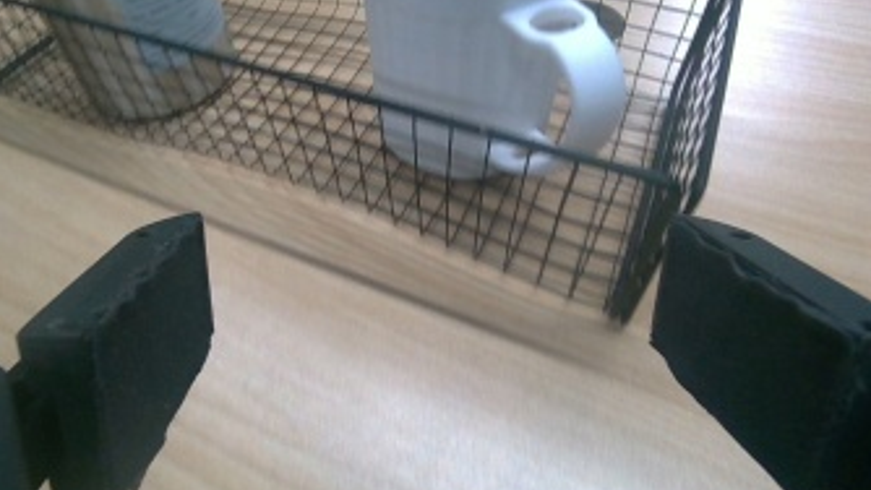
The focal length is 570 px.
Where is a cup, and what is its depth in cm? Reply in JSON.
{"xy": [486, 32], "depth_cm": 19.1}
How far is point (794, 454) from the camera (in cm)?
6.9
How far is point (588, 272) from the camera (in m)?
0.23
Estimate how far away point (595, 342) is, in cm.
20.8
